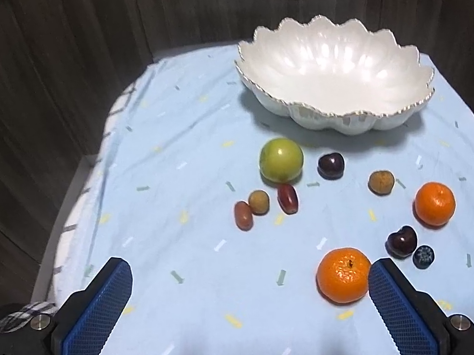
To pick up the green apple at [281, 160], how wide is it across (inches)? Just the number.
1.8
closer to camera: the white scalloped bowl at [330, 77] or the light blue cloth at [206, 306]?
light blue cloth
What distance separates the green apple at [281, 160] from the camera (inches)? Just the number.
11.8
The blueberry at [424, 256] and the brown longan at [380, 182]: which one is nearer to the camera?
blueberry
